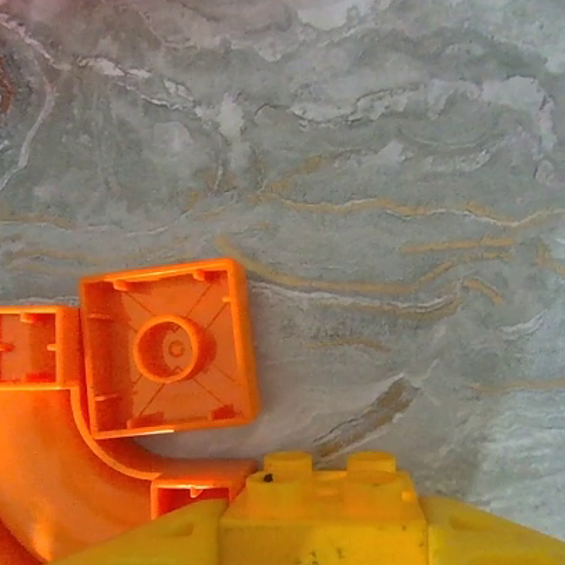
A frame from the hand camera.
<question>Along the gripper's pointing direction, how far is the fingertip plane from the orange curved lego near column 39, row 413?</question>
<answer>0.025 m</answer>
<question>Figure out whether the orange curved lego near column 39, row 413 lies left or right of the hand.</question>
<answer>Left</answer>
